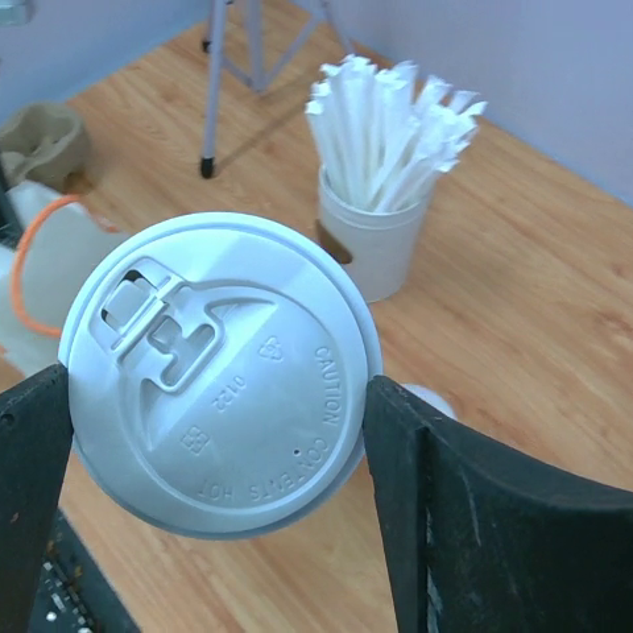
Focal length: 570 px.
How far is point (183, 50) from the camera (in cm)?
87.7
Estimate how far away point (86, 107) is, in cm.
83.2
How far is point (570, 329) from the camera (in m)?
0.596
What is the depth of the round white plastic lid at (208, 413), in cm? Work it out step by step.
Real span ≈ 8.1 cm
Endpoints: (182, 533), (252, 216)
Apparent span = √((252 - 182)² + (533 - 216)²) = 325 px
Depth = focal length · real span / apparent span = 570 · 8.1 / 325 = 14.2 cm
